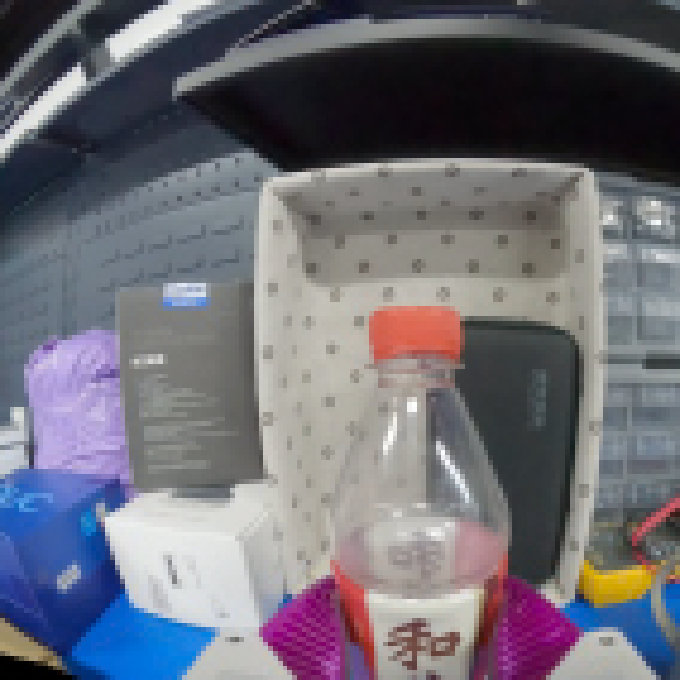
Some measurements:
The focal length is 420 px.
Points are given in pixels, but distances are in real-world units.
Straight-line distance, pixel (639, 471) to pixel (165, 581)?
44.7 cm.
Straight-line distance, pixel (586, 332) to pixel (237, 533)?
28.3 cm.
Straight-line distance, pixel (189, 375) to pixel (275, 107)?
26.0 cm.
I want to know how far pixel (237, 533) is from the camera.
26.7 cm.
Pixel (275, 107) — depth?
34.9 cm.
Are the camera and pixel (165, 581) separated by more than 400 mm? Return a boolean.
False
